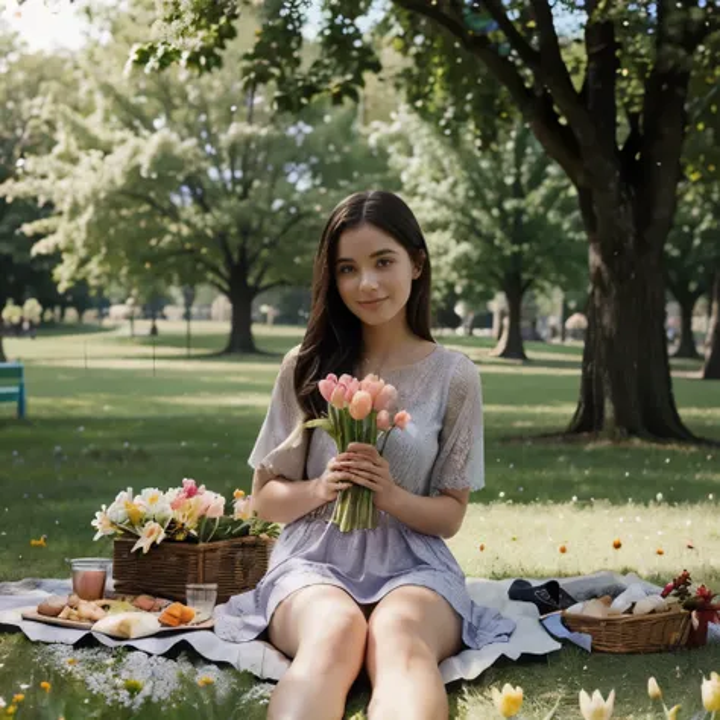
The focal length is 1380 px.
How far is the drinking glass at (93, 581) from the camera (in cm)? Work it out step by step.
Endpoints: (90, 557), (90, 600)
Actual size ≈ 18.9 cm
Apparent size = 600 - 557 = 43 px
Depth = focal length * actual size / apparent size = 1380 * 18.9 / 43 = 606.6 cm
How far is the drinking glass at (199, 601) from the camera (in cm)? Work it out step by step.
Endpoints: (201, 583), (201, 619)
Actual size ≈ 14.9 cm
Apparent size = 619 - 583 = 36 px
Depth = focal length * actual size / apparent size = 1380 * 14.9 / 36 = 571.2 cm
